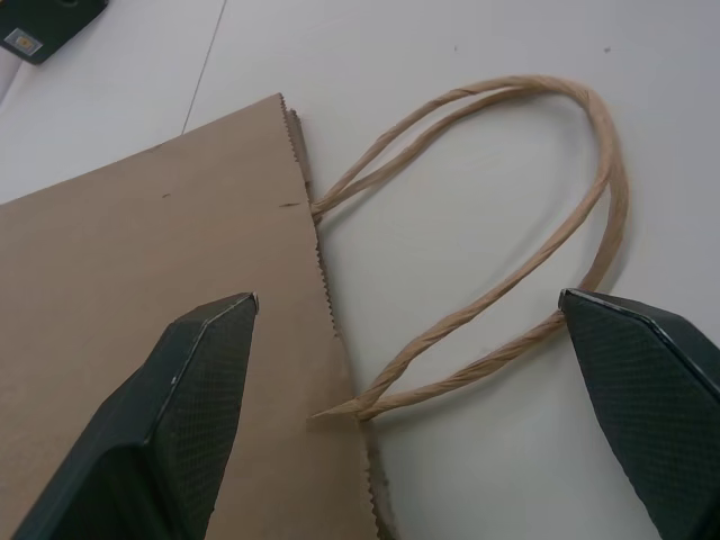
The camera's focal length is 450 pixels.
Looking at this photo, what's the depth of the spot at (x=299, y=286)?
~13.2 centimetres

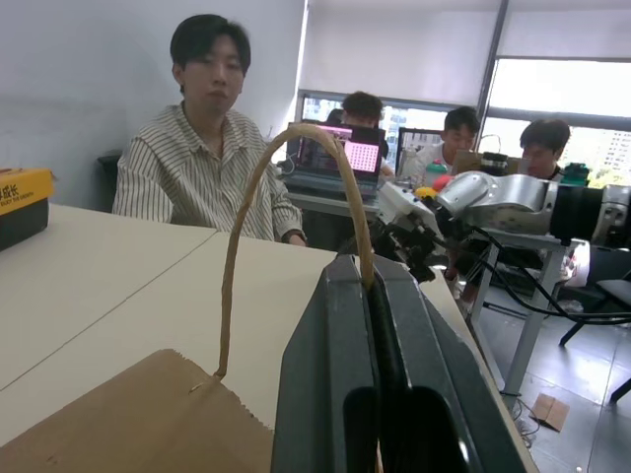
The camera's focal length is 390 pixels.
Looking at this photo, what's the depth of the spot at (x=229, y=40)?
~93.7 centimetres

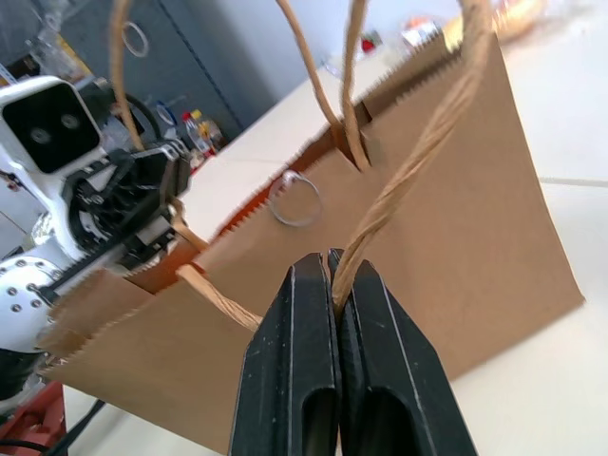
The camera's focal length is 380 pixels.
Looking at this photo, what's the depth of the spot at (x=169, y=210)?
~20.7 centimetres

